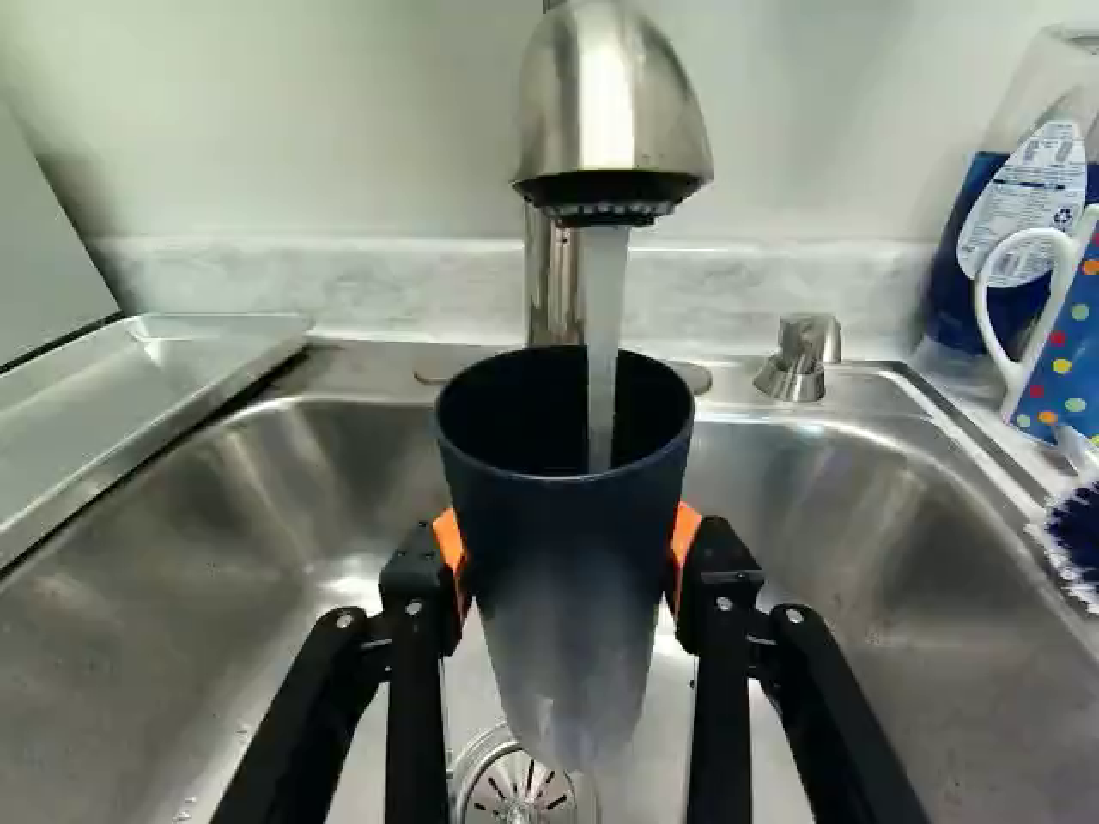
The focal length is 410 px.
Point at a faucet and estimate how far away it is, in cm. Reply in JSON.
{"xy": [613, 103], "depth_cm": 8.8}
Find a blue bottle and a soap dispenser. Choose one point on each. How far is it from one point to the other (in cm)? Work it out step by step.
Blue bottle: pixel (1012, 225), depth ≈ 27.9 cm
Soap dispenser: pixel (801, 357), depth ≈ 32.0 cm
Offset in the image plane ≈ 16.1 cm
Depth offset = 32.0 − 27.9 = 4.1 cm
Total distance = √(offset in the image plane² + depth offset²) = √(16.1² + 4.1²) = 16.6 cm
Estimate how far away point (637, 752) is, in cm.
31.9
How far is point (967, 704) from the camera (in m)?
0.226
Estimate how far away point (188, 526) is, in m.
0.290
